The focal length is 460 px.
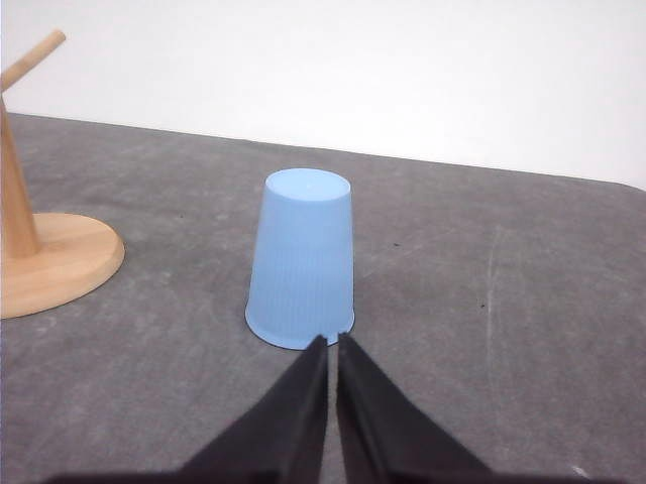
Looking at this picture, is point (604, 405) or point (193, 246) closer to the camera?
point (604, 405)

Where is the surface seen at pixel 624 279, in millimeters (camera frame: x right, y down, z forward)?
(281, 37, 440)

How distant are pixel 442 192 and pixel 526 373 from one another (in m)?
0.325

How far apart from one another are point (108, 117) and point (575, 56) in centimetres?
70.6

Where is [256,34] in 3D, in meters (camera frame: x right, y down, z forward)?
(-0.108, -0.298, 0.663)

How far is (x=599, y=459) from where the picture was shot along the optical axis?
10.19 inches

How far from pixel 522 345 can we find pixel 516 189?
345 mm

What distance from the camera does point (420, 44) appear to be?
643 millimetres

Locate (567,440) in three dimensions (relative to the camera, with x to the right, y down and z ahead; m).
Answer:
(0.138, 0.117, 0.269)

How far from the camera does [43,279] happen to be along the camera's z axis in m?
0.343

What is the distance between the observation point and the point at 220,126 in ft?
2.390

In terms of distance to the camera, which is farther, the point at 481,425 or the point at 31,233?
the point at 31,233

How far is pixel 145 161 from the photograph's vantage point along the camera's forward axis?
0.604m

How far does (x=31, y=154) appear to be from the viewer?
0.592 m

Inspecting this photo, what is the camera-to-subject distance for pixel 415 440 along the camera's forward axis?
0.074 m

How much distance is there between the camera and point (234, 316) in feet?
1.128

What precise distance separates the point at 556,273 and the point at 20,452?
434 millimetres

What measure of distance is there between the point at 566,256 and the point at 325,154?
0.368 m

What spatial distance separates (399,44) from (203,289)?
1.526 ft

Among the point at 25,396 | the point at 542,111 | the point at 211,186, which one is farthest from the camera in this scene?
the point at 542,111

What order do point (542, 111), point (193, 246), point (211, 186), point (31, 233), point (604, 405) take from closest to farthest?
point (604, 405)
point (31, 233)
point (193, 246)
point (211, 186)
point (542, 111)

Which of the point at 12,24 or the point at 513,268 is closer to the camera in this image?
the point at 513,268

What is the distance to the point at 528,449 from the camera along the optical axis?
262 mm
